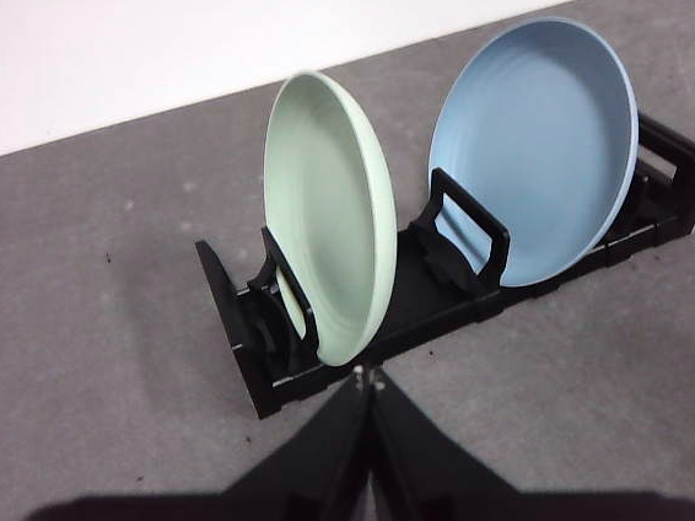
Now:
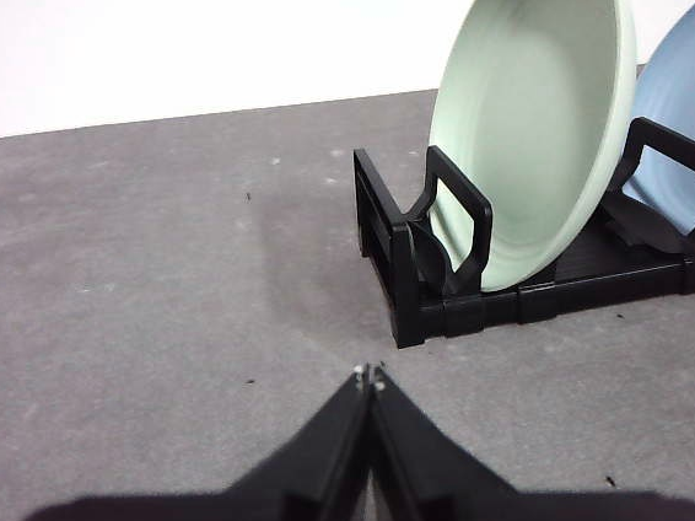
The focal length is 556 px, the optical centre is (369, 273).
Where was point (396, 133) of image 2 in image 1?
[244, 151]
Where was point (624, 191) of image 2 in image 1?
[436, 225]
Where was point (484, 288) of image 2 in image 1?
[322, 358]
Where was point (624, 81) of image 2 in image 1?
[383, 236]
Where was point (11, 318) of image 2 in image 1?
out of view
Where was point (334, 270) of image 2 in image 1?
[200, 341]
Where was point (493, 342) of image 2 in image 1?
hidden
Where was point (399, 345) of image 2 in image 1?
[260, 416]
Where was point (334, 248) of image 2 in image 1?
[197, 314]
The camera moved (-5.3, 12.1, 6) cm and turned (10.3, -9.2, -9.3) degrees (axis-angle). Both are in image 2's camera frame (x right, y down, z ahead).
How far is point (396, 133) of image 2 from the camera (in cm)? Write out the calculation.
Same point in image 1: (244, 151)
Lens distortion: small
Without the rotation = (244, 151) rotated by (-10.3, 9.2, 9.3) degrees = (349, 243)
Disparity in y = 243 - 133 = 110 px
Pixels from centre = 243 - 273 = -30 px
Depth = (focal length * move down - pixels from centre * move ahead) / disparity = (556 * 12.1 - (-30) * 6) / 110 = (6727.6 - (-180)) / 110 = 6907.6 / 110 = 62.8 cm
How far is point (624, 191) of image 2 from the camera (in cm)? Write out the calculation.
Same point in image 1: (436, 225)
Lens distortion: small
Without the rotation = (436, 225) rotated by (-10.3, 9.2, 9.3) degrees = (528, 344)
Disparity in y = 344 - 191 = 153 px
Pixels from centre = 344 - 273 = 71 px
Depth = (focal length * move down - pixels from centre * move ahead) / disparity = (556 * 12.1 - 71 * 6) / 153 = (6727.6 - 426) / 153 = 6301.6 / 153 = 41.2 cm
